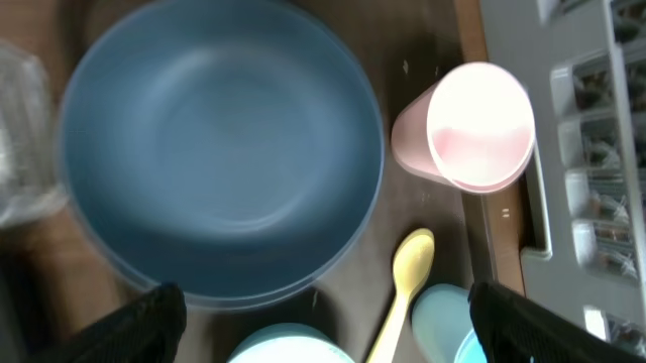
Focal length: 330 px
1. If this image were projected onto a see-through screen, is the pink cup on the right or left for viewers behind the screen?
left
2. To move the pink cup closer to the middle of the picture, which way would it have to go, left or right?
left
